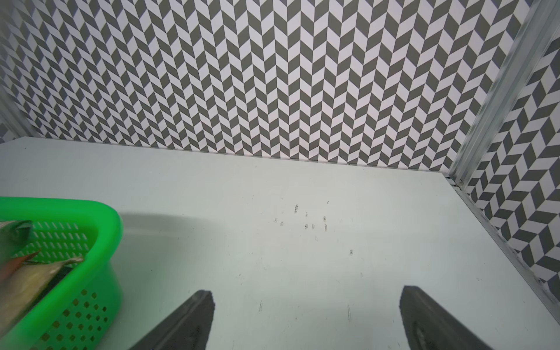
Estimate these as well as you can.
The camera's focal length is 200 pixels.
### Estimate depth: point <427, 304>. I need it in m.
about 0.076 metres

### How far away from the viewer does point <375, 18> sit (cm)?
about 34.2 centimetres

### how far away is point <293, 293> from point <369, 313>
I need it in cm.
about 8.5 centimetres

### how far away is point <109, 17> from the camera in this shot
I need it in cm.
about 39.4 centimetres

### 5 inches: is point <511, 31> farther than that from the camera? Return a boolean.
true

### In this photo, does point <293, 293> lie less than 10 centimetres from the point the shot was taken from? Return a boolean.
false

